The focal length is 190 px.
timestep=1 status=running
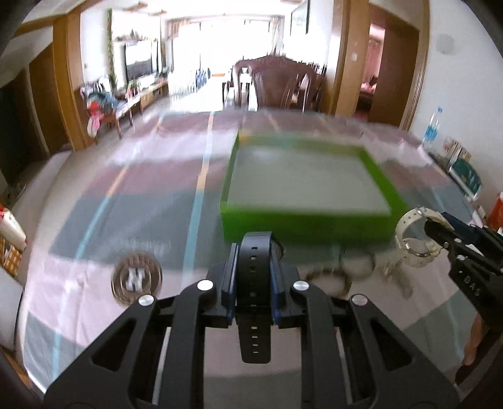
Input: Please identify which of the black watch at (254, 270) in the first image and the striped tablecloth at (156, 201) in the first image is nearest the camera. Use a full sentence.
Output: For the black watch at (254, 270) in the first image versus the striped tablecloth at (156, 201) in the first image, closer to the camera is the black watch.
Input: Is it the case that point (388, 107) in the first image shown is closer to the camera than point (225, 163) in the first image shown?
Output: No
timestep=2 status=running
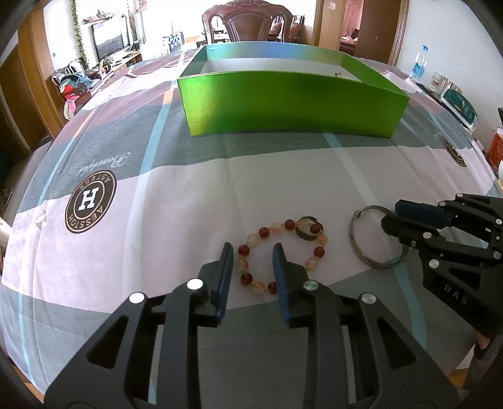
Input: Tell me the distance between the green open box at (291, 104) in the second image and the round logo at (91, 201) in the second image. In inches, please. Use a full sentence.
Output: The green open box at (291, 104) in the second image and the round logo at (91, 201) in the second image sit about 9.3 inches from each other.
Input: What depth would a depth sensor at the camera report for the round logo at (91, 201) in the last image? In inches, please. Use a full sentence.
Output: The range from the camera to the round logo at (91, 201) in the last image is 6.0 inches.
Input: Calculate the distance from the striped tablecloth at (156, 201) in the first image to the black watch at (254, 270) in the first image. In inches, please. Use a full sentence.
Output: The black watch at (254, 270) in the first image lies at a distance from the striped tablecloth at (156, 201) in the first image of about 11.1 inches.
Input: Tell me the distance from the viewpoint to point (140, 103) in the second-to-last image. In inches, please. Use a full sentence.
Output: Point (140, 103) in the second-to-last image is at a depth of 111.8 inches.
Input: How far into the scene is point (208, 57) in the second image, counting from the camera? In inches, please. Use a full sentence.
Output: Measured from the camera, point (208, 57) in the second image is 10.9 inches away.
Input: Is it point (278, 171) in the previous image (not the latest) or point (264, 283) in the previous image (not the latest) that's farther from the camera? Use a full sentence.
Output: Of point (278, 171) in the previous image (not the latest) and point (264, 283) in the previous image (not the latest), the more remote from the camera is point (278, 171) in the previous image (not the latest).
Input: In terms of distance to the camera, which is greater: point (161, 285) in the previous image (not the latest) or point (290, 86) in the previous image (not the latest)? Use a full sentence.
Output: When point (161, 285) in the previous image (not the latest) and point (290, 86) in the previous image (not the latest) are compared by camera distance, the farther is point (290, 86) in the previous image (not the latest).
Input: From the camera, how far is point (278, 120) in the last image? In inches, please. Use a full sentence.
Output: In camera coordinates, point (278, 120) in the last image has a depth of 7.7 inches.
